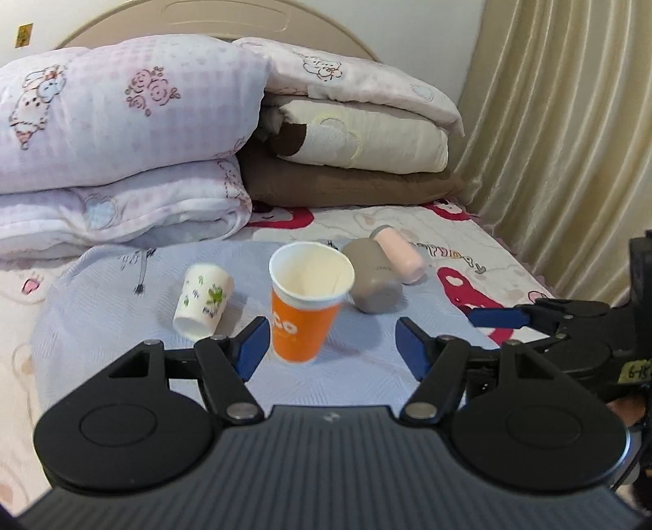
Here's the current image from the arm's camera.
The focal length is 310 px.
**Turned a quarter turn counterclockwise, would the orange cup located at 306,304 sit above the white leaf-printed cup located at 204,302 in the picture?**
yes

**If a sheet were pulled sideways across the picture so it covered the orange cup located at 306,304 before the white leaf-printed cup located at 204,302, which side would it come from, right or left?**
right

